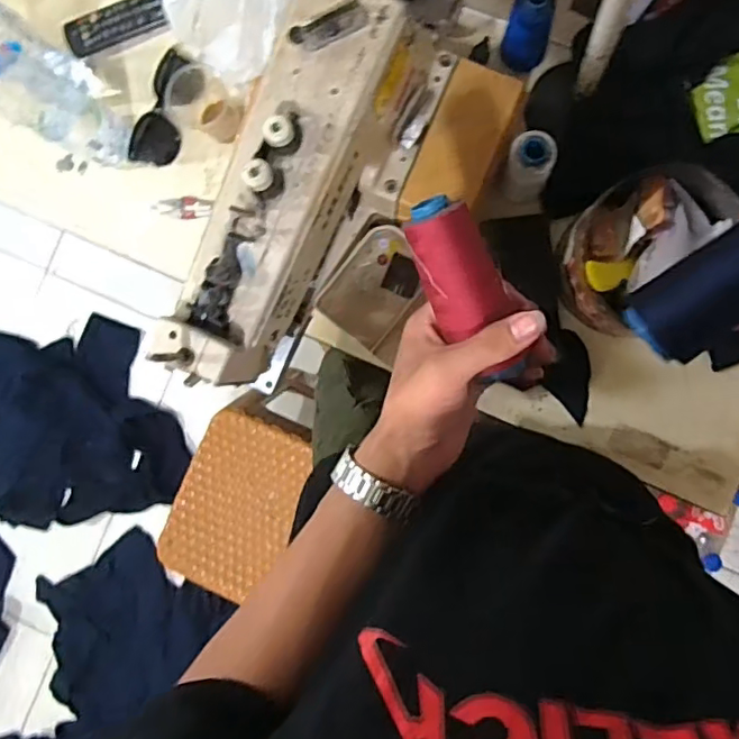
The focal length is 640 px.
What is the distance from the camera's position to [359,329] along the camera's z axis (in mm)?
661

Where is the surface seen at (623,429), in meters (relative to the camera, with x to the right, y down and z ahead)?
(0.282, 0.065, 0.706)

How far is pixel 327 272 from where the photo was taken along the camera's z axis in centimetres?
64.4

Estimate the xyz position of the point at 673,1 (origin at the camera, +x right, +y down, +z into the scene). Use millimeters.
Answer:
(287, -348, 575)

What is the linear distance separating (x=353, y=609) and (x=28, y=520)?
137.4 cm

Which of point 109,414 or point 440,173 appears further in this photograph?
point 109,414

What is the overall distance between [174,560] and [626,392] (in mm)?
743

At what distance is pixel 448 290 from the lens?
1.272ft

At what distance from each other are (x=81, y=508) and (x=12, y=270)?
1.978ft

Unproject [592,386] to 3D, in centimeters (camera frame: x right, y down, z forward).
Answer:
(24.8, 1.8, 70.6)

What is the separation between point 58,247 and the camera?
1528mm

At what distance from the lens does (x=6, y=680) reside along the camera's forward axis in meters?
1.52

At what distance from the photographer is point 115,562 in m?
1.45

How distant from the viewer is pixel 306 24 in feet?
1.52

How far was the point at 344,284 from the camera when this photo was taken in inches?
25.71

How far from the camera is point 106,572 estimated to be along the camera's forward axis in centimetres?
145.2

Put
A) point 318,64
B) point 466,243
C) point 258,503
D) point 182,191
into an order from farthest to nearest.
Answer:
point 258,503
point 182,191
point 318,64
point 466,243

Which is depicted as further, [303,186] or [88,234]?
[88,234]

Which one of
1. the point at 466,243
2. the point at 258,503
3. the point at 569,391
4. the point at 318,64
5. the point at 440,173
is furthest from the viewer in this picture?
the point at 258,503

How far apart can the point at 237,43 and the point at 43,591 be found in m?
1.34

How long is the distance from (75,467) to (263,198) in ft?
3.94

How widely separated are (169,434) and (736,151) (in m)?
1.30

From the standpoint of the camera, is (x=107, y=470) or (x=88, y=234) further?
(x=107, y=470)
